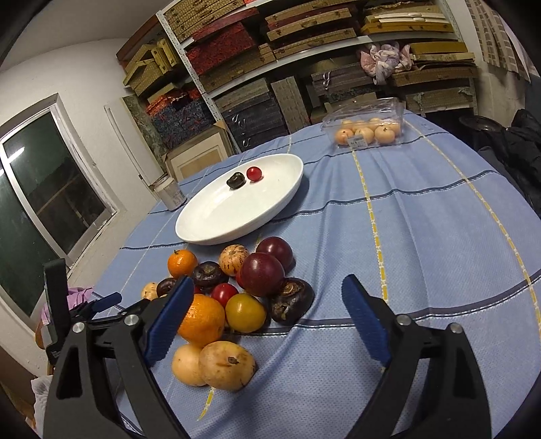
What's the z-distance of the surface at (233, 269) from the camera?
Around 230 mm

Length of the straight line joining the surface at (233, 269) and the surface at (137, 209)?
Around 1498 mm

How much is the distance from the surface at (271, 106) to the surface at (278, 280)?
Around 1337 mm

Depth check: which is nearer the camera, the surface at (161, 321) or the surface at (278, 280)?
The surface at (161, 321)

